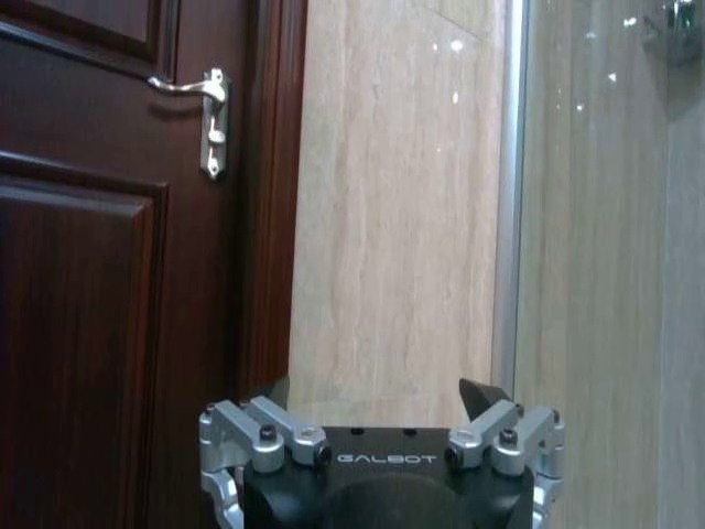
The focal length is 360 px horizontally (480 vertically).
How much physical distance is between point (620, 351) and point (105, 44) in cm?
137.7

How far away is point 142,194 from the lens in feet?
1.878

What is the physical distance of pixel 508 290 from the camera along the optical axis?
0.786 m

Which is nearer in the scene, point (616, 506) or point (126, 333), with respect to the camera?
point (126, 333)

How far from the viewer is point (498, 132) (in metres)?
0.826

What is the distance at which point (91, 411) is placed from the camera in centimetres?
54.0

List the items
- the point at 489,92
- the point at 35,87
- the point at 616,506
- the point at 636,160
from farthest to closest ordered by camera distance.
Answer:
1. the point at 636,160
2. the point at 616,506
3. the point at 489,92
4. the point at 35,87

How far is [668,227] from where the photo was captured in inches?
47.59

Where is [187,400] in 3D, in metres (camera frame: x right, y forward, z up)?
(-0.288, 0.599, -0.171)

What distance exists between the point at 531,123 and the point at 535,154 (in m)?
0.056

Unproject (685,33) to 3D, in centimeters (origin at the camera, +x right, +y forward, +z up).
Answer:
(104.4, 114.8, 55.4)

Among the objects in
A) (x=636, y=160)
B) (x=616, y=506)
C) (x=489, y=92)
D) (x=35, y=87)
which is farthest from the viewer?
(x=636, y=160)

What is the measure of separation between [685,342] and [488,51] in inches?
38.81

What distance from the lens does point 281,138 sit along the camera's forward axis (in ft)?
1.878

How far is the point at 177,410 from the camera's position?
23.31 inches

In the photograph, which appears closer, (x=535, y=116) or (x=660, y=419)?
(x=535, y=116)

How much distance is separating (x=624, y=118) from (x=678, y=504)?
0.925 metres

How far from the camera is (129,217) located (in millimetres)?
564

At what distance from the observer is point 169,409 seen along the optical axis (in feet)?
1.924

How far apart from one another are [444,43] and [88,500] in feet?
2.907

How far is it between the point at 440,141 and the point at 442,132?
0.054 feet

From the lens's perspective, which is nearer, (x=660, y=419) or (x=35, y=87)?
(x=35, y=87)

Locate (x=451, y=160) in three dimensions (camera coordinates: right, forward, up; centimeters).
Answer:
(19.5, 75.7, 16.7)
